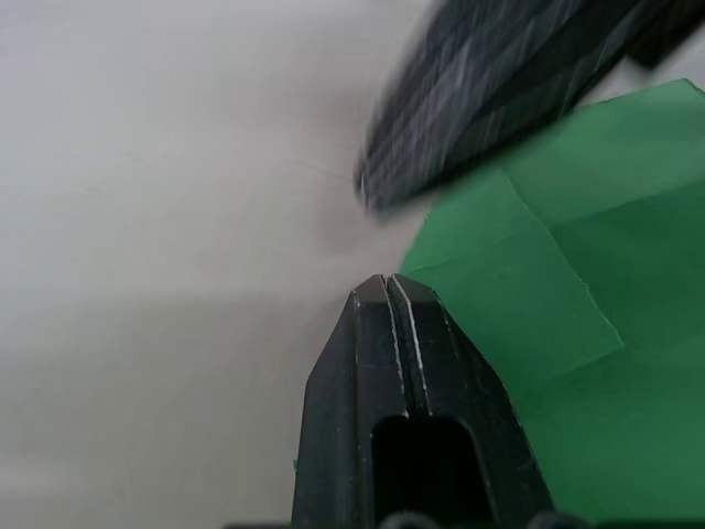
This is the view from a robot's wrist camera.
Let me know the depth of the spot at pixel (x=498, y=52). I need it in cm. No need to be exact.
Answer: 7cm.
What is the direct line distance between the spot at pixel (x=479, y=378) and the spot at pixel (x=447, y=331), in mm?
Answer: 10mm.
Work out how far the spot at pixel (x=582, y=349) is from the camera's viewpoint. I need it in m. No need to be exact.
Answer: 0.09m.
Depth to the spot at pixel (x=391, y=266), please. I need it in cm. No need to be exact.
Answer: 11cm.
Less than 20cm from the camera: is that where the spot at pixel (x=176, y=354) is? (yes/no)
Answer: Yes.
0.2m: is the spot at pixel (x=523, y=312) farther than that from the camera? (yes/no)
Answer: No.
